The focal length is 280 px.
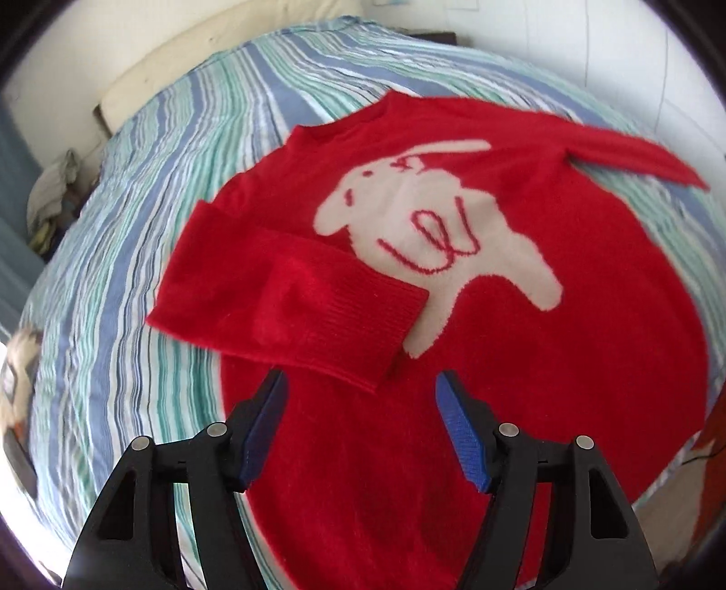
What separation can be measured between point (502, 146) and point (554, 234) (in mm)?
120

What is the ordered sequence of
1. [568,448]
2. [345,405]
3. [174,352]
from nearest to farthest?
[568,448] → [345,405] → [174,352]

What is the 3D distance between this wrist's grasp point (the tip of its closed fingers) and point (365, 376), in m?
0.01

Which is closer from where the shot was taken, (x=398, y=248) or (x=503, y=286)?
(x=503, y=286)

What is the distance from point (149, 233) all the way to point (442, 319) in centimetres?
39.0

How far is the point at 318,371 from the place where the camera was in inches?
5.86

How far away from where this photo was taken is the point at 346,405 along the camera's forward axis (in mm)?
136

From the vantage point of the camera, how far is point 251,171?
281 millimetres

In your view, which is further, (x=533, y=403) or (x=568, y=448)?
(x=533, y=403)

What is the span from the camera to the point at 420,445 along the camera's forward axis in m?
0.12

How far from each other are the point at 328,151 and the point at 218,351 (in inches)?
9.00

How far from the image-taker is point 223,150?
0.38m

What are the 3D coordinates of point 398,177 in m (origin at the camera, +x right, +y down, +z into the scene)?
(0.033, -0.106, 0.222)

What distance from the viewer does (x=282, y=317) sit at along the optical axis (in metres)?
0.17

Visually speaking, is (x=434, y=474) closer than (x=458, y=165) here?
Yes

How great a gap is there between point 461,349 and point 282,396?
0.293ft

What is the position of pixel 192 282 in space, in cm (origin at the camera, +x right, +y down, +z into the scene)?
(-13.2, -1.6, 19.4)

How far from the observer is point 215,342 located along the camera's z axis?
17.8 centimetres

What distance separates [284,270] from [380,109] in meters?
0.25

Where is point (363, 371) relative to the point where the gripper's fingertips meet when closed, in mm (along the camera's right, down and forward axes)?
(2, 1, 12)

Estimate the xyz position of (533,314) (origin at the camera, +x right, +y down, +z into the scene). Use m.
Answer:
(0.095, 0.007, 0.133)

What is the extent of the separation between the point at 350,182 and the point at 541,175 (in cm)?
16.9

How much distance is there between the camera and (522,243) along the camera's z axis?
0.525ft

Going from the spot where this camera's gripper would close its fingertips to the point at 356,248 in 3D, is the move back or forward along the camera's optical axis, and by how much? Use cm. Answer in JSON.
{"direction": "forward", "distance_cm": 5.7}

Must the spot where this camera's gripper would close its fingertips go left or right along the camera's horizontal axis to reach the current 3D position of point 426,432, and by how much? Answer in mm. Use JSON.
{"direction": "right", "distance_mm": 32}

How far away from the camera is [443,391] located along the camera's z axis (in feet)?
0.34

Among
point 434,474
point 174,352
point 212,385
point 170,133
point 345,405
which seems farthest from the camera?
point 170,133
